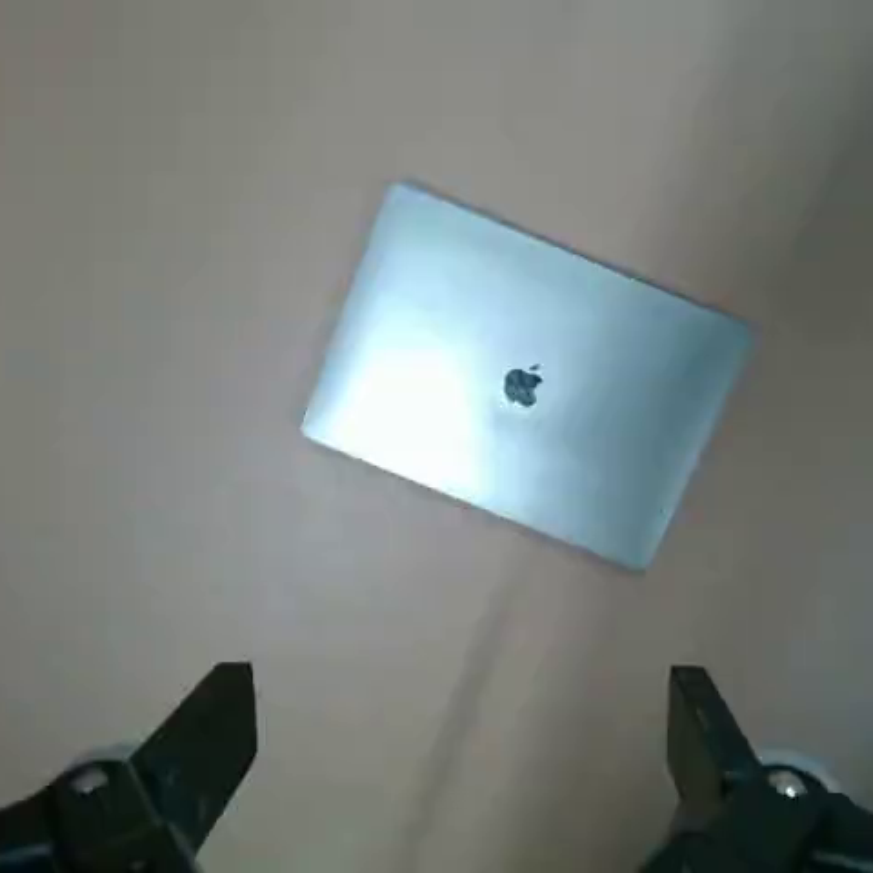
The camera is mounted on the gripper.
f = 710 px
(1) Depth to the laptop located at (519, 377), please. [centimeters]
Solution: Estimated at 56.0 centimeters.
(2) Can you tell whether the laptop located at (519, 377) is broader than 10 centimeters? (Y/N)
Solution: Y.
